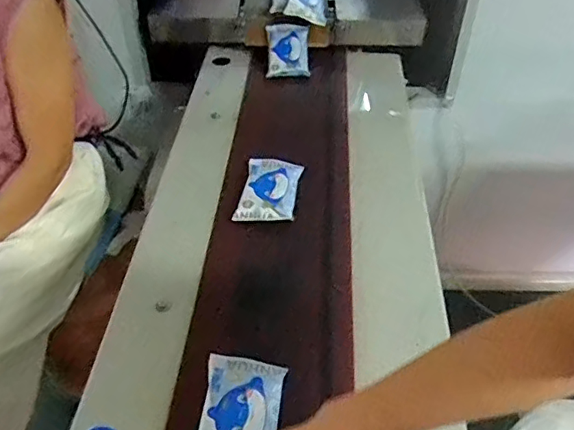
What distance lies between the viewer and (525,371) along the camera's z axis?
382 mm

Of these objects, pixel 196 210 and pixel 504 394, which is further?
pixel 196 210

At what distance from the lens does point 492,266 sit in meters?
1.705

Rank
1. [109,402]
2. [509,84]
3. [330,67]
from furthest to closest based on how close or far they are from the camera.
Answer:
[509,84] → [330,67] → [109,402]

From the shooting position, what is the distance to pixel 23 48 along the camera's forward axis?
77.8 centimetres

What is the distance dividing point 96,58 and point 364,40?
1.913ft

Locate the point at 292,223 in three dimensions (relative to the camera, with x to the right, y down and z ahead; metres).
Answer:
(0.008, 0.013, 0.798)

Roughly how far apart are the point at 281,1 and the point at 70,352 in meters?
0.883

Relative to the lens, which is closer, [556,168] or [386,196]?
[386,196]

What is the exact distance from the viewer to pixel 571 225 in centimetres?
154.9

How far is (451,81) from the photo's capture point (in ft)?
4.556

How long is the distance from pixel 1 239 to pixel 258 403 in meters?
0.603

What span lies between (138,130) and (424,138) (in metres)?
0.701

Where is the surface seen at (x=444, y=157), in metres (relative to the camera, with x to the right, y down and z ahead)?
(0.404, -0.148, 1.398)

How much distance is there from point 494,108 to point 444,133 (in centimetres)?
20.1

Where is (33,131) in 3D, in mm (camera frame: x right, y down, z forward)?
(-410, -135, 883)

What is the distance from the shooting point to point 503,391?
38.6cm

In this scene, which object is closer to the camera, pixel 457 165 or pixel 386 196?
pixel 386 196

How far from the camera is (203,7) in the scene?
1291 mm

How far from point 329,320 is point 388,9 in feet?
2.791

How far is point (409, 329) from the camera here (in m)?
0.669

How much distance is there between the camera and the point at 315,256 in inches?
30.50

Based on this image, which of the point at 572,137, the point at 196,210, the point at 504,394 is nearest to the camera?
the point at 504,394
